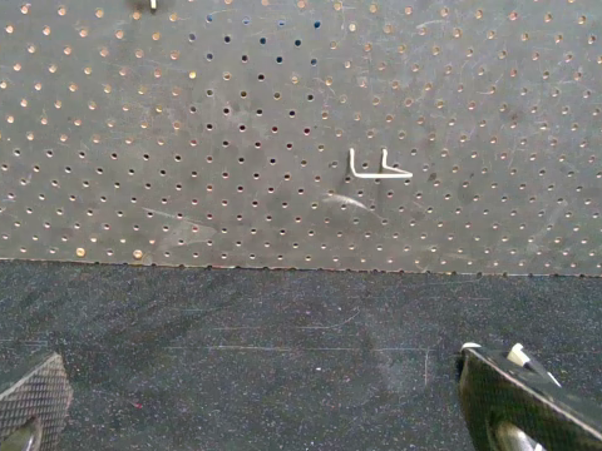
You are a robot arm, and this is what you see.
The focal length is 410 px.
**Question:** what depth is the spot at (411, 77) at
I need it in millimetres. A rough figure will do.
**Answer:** Close to 322 millimetres.

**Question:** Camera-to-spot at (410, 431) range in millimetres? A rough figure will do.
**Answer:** 256 millimetres, roughly.

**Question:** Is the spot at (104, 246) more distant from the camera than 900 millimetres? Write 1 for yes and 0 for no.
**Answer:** 0

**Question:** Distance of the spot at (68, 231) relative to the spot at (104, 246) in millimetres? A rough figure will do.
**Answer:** Around 34 millimetres.

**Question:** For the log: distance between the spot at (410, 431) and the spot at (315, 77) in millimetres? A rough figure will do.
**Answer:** Approximately 253 millimetres.

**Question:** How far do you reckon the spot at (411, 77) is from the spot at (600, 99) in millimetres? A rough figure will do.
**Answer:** That's roughly 152 millimetres.

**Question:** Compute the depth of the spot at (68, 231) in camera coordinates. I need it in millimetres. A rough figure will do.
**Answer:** It's 343 millimetres away.

